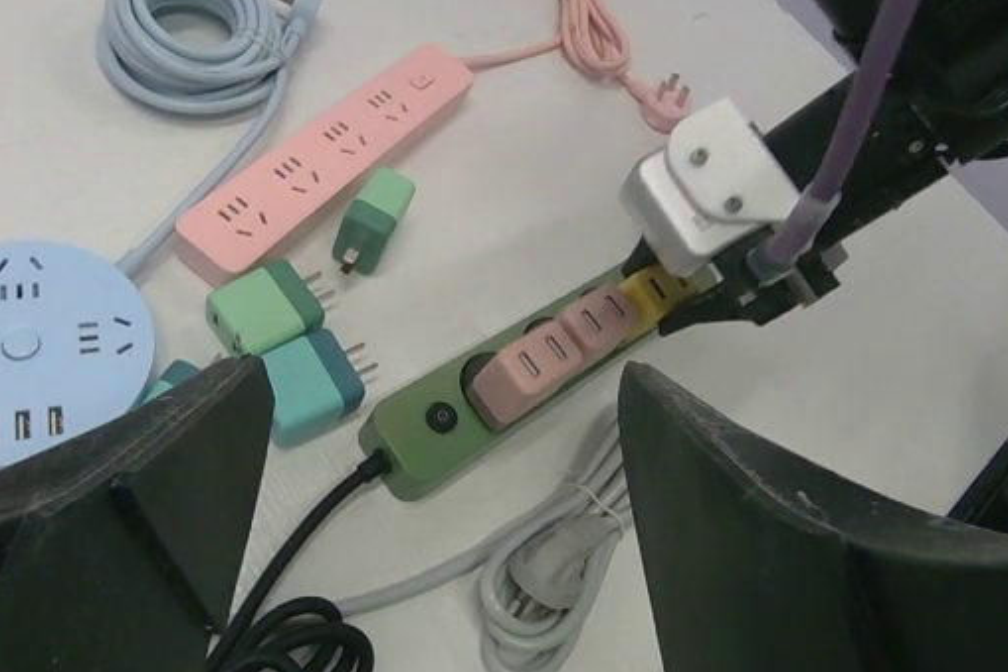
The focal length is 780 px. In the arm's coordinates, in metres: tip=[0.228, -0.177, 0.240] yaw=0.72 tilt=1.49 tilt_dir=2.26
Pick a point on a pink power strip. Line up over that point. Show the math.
Pink power strip: at (266, 201)
Where the gripper would land: (287, 601)
Gap right in the picture ≈ -0.040 m
Gap up in the picture ≈ 0.196 m
Picture right, in the arm's axes = (cos(yaw), sin(yaw)) = (cos(0.72), sin(0.72)) = (0.752, 0.659)
Picture up, in the arm's axes = (-sin(yaw), cos(yaw)) = (-0.659, 0.752)
Move = gap right × picture right + gap up × picture up = -0.040 × (0.752, 0.659) + 0.196 × (-0.659, 0.752) = (-0.159, 0.121) m
New position = tip + move = (0.228, -0.177) + (-0.159, 0.121) = (0.069, -0.056) m
Length of the move = √((-0.159)² + 0.121²) = 0.200 m
Lined up before the move (within 0.02 m)? 0.200 ≥ 0.02, so no
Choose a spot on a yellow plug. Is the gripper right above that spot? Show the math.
Yellow plug: at (652, 288)
Where the gripper would land: (287, 601)
Gap right in the picture ≈ 0.157 m
Gap up in the picture ≈ 0.155 m
Picture right, in the arm's axes = (cos(yaw), sin(yaw)) = (cos(0.72), sin(0.72)) = (0.752, 0.659)
Picture up, in the arm's axes = (-sin(yaw), cos(yaw)) = (-0.659, 0.752)
Move = gap right × picture right + gap up × picture up = 0.157 × (0.752, 0.659) + 0.155 × (-0.659, 0.752) = (0.016, 0.220) m
New position = tip + move = (0.228, -0.177) + (0.016, 0.220) = (0.244, 0.043) m
Length of the move = √(0.016² + 0.220²) = 0.221 m
Lined up (within 0.02 m)? 0.221 ≥ 0.02, so no
